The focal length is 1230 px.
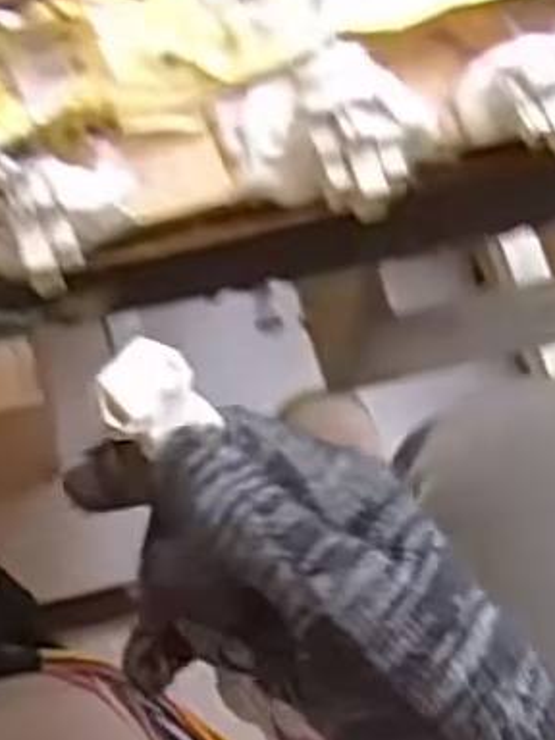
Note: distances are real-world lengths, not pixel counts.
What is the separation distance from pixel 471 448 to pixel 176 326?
521 mm

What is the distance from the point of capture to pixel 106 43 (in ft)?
1.16

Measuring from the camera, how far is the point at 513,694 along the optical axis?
0.933 ft

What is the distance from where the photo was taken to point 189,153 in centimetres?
35.0

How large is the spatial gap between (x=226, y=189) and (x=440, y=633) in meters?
0.14

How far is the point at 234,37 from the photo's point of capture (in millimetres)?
358

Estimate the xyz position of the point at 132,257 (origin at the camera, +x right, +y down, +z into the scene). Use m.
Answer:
(-0.042, -0.032, 0.356)

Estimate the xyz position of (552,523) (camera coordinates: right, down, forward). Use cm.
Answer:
(10.0, 5.6, 45.2)

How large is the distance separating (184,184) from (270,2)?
0.189ft

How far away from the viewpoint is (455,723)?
0.913 ft

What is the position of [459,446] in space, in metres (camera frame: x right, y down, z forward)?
(0.067, 0.029, 0.459)

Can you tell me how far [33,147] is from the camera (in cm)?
34.1

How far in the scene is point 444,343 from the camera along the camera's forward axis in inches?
21.73

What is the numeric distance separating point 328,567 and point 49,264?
4.18 inches

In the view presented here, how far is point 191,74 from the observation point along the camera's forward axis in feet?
1.17

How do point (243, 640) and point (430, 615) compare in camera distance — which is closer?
point (430, 615)

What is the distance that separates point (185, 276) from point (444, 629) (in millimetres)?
150

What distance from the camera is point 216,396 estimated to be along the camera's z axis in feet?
3.10

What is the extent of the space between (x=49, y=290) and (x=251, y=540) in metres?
0.09
